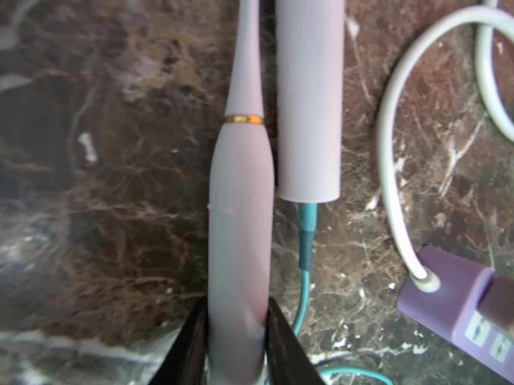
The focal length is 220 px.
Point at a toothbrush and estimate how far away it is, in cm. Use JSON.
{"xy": [237, 318], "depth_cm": 7.1}
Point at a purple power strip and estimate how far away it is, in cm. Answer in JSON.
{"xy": [445, 310], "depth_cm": 12.3}
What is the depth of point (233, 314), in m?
0.07
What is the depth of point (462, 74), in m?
0.12
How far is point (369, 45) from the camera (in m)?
0.09
